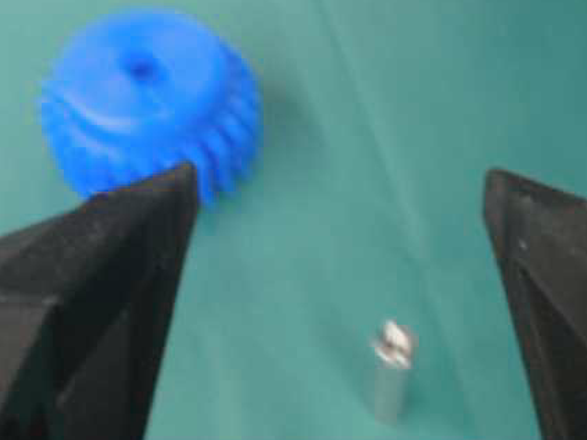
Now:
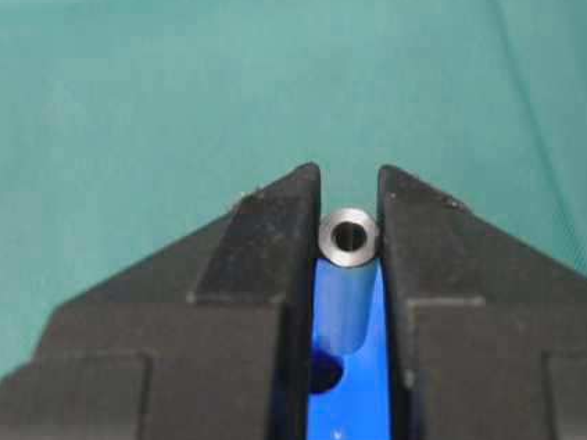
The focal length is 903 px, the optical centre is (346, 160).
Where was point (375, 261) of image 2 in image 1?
moved
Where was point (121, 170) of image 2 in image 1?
[12, 12]
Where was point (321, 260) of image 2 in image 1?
moved
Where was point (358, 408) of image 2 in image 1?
[165, 81]
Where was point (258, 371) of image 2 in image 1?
on the gripper
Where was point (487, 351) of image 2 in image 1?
on the gripper
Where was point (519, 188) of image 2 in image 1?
[295, 10]
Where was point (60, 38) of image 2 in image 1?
out of view
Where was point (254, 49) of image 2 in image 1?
out of view
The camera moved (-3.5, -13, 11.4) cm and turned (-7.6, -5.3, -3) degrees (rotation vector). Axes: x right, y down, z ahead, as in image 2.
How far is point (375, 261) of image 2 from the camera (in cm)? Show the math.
Same point in image 1: it moved, so can't triangulate
Estimated depth ≈ 14.1 cm
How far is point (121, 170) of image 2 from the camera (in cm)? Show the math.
Same point in image 1: (12, 12)
Lens distortion: small
Corrected for the turn = (12, 12) rotated by (7.6, 5.3, 3) degrees = (106, -124)
Disparity in y = -124 - 170 = -294 px
Pixels from centre = -124 - 160 = -284 px
Depth = (focal length · move down - pixels from centre · move ahead) / disparity = (903 · (-13) - (-284) · 11.4) / (-294) = (-11739 - (-3237.6)) / (-294) = -8501.4 / (-294) = 28.9 cm
